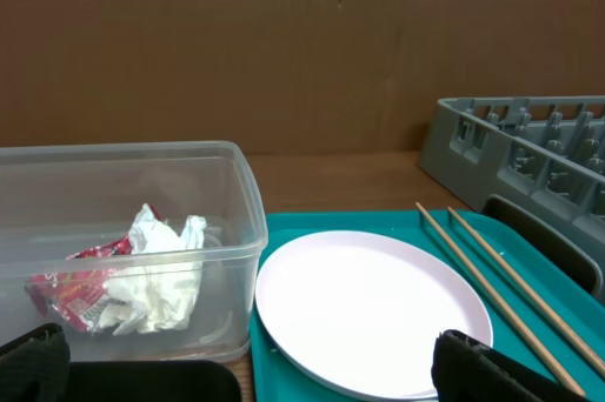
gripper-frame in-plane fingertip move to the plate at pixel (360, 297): right 9.5 cm / down 14.4 cm
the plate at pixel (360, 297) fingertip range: 26.1 cm
